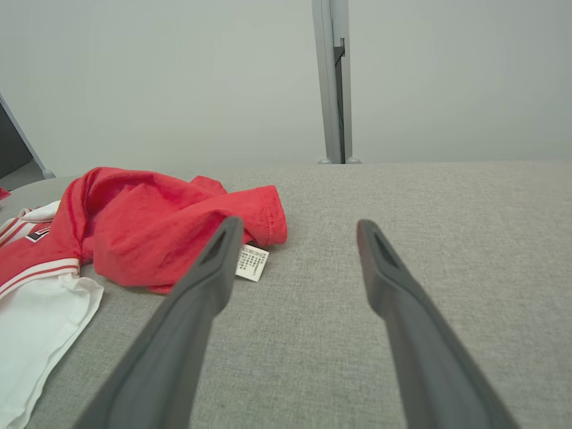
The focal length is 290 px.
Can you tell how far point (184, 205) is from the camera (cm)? The depth is 27.8 centimetres.
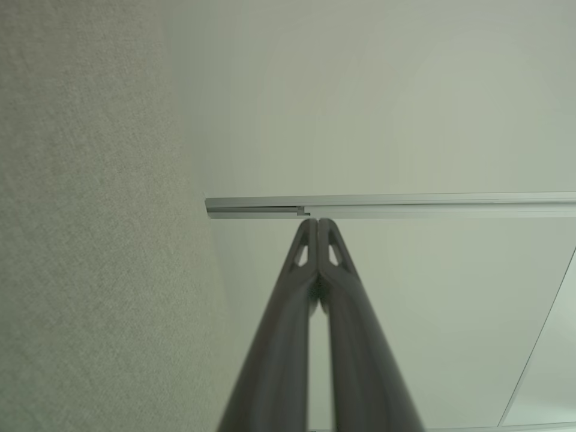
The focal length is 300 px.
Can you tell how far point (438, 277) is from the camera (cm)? The depth is 70.8 centimetres.
